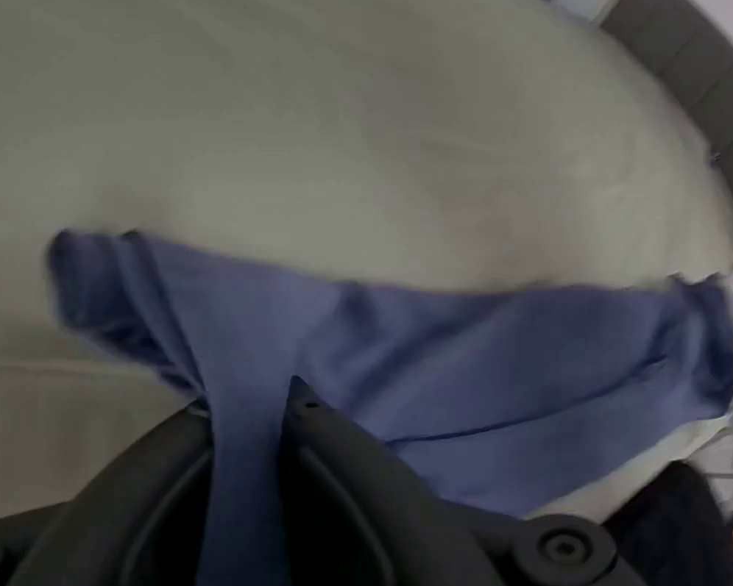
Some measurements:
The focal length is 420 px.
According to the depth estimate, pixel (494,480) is 20.8cm from the camera.
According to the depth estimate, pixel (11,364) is 13.6cm from the camera.
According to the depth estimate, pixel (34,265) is 15.3cm from the camera.
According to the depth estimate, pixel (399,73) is 35.8cm from the camera.
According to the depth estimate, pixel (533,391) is 24.5cm from the camera.
